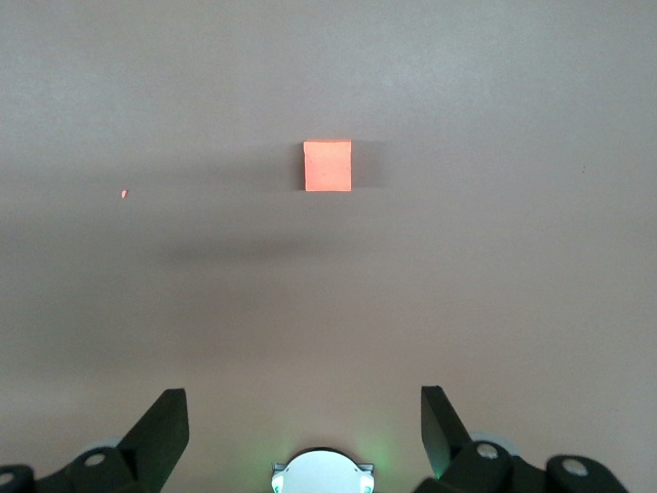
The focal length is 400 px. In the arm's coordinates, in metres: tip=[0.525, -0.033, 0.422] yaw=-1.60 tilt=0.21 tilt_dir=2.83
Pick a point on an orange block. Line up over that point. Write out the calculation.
Orange block: pixel (326, 156)
Where the gripper would land: (337, 196)
Gap right in the image ≈ -0.012 m
Gap up in the image ≈ 0.060 m
Image right, in the arm's axes = (cos(yaw), sin(yaw)) = (cos(-1.60), sin(-1.60)) = (-0.029, -1.000)
Image up, in the arm's axes = (-sin(yaw), cos(yaw)) = (1.000, -0.029)
Move = gap right * image right + gap up * image up = -0.012 * (-0.029, -1.000) + 0.060 * (1.000, -0.029) = (0.060, 0.010) m
Target = tip + move = (0.525, -0.033) + (0.060, 0.010) = (0.585, -0.023) m
Length of the move = sqrt(0.060^2 + 0.010^2) = 0.061 m
Lined up to begin with (within 0.02 m)? 0.061 >= 0.02, so no
